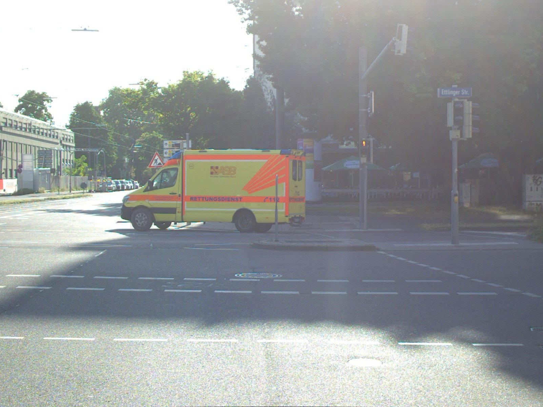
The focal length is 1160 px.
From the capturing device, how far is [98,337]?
1158 centimetres

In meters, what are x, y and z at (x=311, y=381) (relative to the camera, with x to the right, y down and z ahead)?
(0.32, 1.43, 9.36)

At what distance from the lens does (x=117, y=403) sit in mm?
8250

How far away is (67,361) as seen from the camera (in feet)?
33.0

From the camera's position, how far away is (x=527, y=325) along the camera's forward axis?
13215 mm

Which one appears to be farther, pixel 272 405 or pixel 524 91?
pixel 524 91

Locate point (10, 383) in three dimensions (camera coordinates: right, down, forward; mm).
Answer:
(-2016, 1383, 8965)

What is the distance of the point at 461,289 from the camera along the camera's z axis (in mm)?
17178

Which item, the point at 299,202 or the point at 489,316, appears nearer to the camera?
the point at 489,316

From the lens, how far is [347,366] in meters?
10.1

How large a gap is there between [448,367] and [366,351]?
106cm

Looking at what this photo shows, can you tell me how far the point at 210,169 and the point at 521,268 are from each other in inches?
758

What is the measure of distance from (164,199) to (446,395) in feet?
101

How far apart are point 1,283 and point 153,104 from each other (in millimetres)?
62177

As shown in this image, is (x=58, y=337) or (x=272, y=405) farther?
(x=58, y=337)

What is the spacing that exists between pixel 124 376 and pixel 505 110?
3573 cm

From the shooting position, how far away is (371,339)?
1181 centimetres

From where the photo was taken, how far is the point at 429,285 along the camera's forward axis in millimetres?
17788

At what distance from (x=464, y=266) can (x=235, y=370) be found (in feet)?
37.8

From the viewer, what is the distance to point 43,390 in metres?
8.73

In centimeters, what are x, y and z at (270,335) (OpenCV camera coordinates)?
(-1, 135, 1196)

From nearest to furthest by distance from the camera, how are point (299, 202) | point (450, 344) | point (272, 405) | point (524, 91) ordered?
point (272, 405)
point (450, 344)
point (299, 202)
point (524, 91)

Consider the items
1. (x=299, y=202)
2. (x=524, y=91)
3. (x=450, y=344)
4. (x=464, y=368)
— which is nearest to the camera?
(x=464, y=368)
